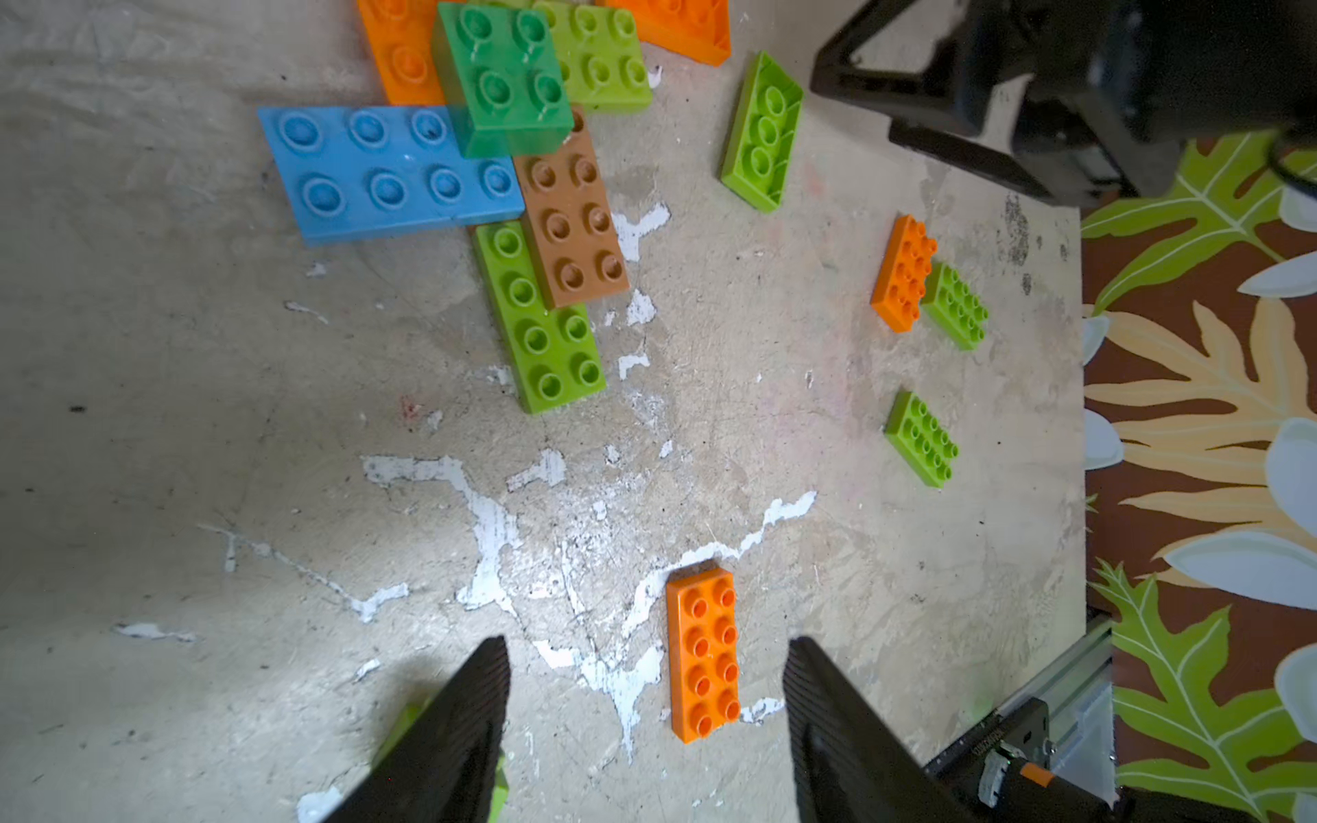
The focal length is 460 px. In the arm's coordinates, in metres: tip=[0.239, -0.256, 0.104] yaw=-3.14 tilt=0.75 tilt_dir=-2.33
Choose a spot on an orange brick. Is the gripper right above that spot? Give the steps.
Orange brick: pixel (702, 598)
Where the gripper would land: (520, 558)
Gap right in the image ≈ 0.076 m
Gap up in the image ≈ -0.025 m
Image right, in the arm's axes = (cos(yaw), sin(yaw)) = (cos(-3.14), sin(-3.14)) = (-1.000, -0.002)
Image up, in the arm's axes = (-sin(yaw), cos(yaw)) = (0.002, -1.000)
Move = gap right × image right + gap up × image up = 0.076 × (-1.000, -0.002) + (-0.025) × (0.002, -1.000) = (-0.076, 0.025) m
Goal = tip + move = (0.239, -0.256) + (-0.076, 0.025) = (0.163, -0.231) m
Length of the move = √((-0.076)² + 0.025²) = 0.080 m
Lined up (within 0.02 m)? 0.080 ≥ 0.02, so no
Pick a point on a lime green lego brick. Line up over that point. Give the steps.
Lime green lego brick: pixel (756, 161)
Where the gripper would land: (520, 558)
Gap right in the image ≈ 0.111 m
Gap up in the image ≈ 0.168 m
Image right, in the arm's axes = (cos(yaw), sin(yaw)) = (cos(-3.14), sin(-3.14)) = (-1.000, -0.002)
Image up, in the arm's axes = (-sin(yaw), cos(yaw)) = (0.002, -1.000)
Move = gap right × image right + gap up × image up = 0.111 × (-1.000, -0.002) + 0.168 × (0.002, -1.000) = (-0.111, -0.168) m
Goal = tip + move = (0.239, -0.256) + (-0.111, -0.168) = (0.128, -0.424) m
Length of the move = √((-0.111)² + (-0.168)²) = 0.201 m
Lined up before moving (within 0.02 m)? 0.201 ≥ 0.02, so no
